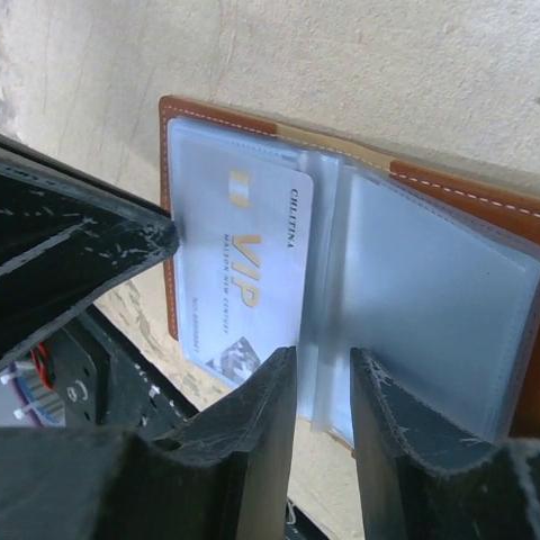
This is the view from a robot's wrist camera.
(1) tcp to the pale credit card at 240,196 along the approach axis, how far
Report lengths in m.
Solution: The pale credit card at 240,196: 0.039 meters.
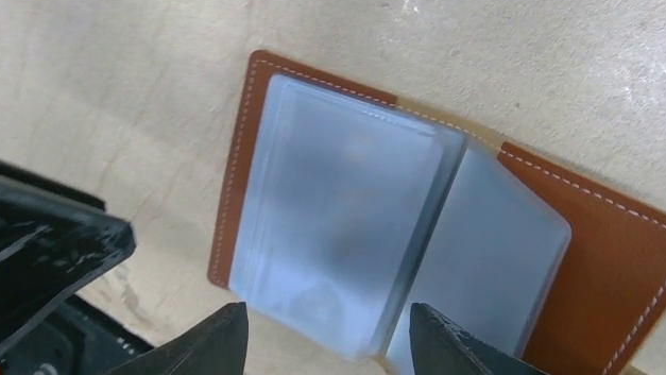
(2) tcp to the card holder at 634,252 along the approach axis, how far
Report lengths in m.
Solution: The card holder at 634,252: 0.013 meters.
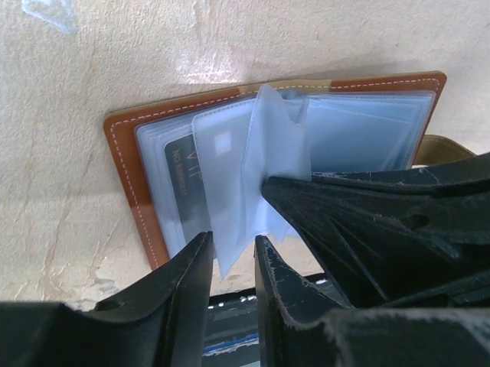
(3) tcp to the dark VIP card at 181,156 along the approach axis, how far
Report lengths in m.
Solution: The dark VIP card at 181,156: 0.023 meters.
